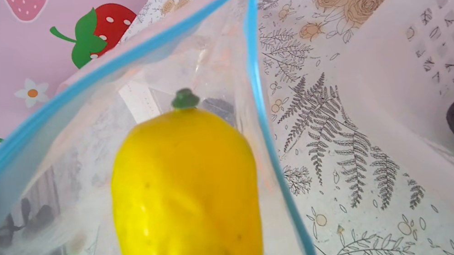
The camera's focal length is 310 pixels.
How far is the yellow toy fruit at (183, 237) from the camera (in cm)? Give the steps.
Real size ≈ 3.3 cm
Edges: (119, 243), (261, 231)
Apparent size = sqrt((261 - 119)^2 + (243 - 231)^2) = 143 px
Distance = focal length * real size / apparent size = 310 * 3.3 / 143 = 7.2 cm
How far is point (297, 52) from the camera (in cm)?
31.9
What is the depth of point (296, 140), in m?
0.28
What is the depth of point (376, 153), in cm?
23.7
